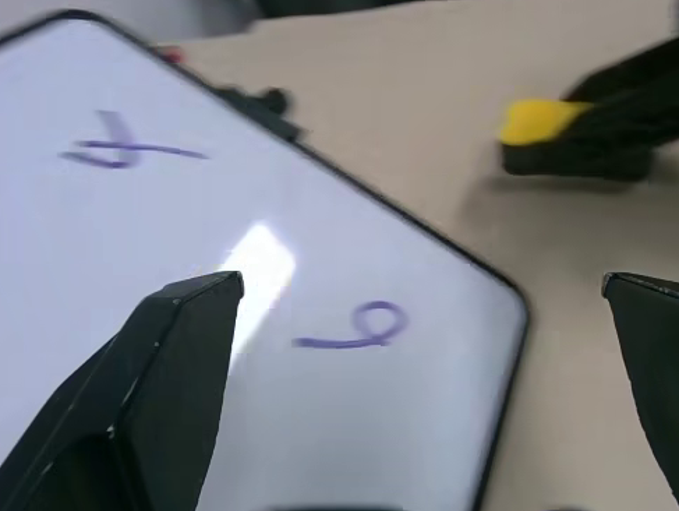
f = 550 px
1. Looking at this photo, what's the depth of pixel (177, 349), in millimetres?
About 74 millimetres.
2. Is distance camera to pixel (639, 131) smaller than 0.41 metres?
yes
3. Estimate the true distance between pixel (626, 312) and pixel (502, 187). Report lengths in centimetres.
Around 20.2 centimetres, point to point.
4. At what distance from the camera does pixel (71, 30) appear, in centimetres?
20.6 centimetres.
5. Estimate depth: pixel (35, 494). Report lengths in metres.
0.056 metres, roughly.
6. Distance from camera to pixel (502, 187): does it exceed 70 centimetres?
no
